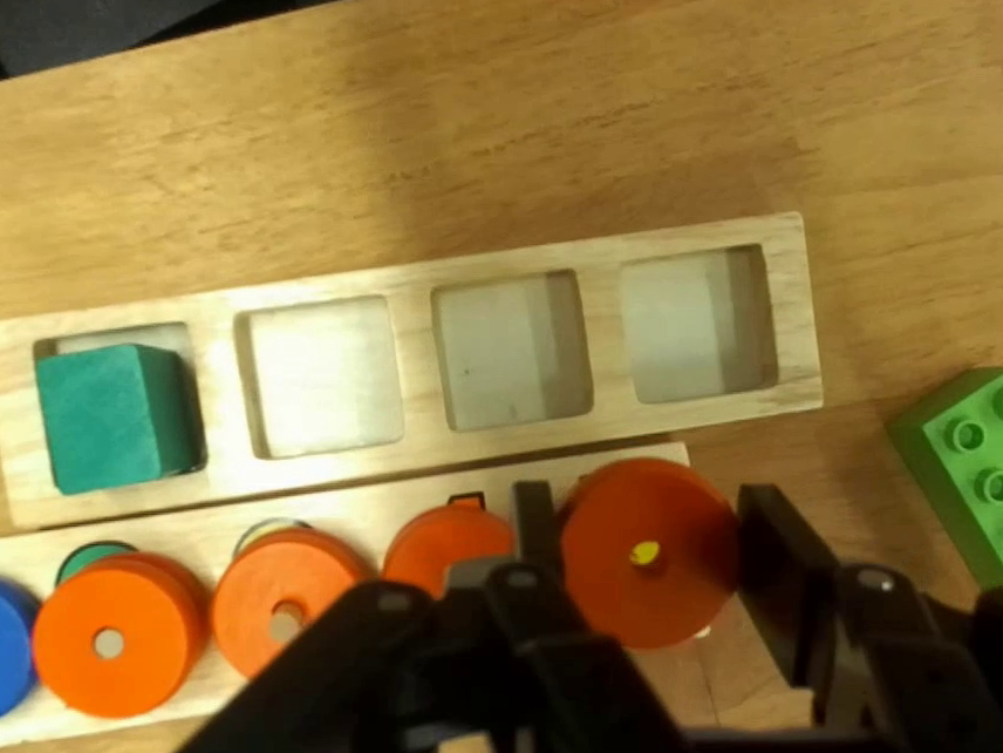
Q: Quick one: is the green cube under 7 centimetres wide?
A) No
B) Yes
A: B)
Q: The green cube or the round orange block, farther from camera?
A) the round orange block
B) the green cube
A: B)
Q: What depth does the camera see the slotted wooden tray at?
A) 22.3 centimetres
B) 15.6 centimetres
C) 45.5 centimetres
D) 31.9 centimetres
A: A)
